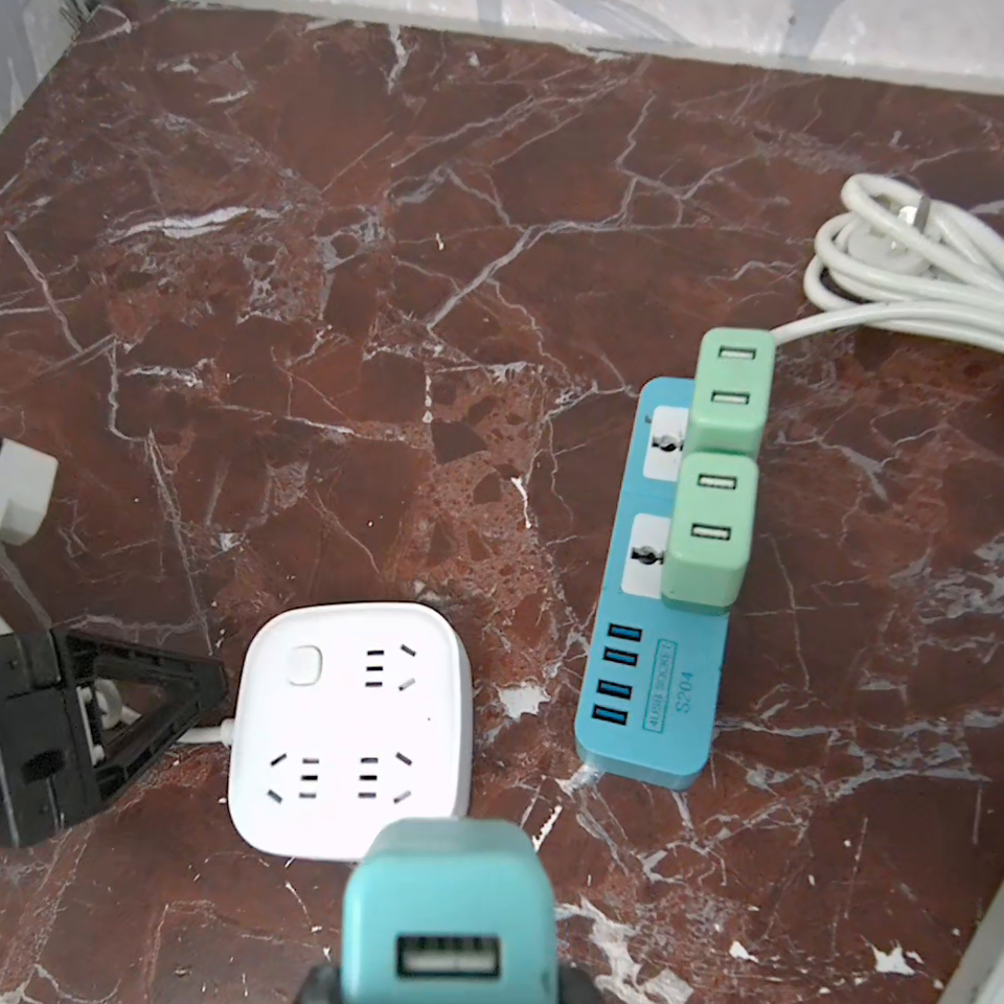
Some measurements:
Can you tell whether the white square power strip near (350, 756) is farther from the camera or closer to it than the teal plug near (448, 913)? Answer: farther
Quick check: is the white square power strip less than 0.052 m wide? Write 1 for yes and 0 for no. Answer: 0
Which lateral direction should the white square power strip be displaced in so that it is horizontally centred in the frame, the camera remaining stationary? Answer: right
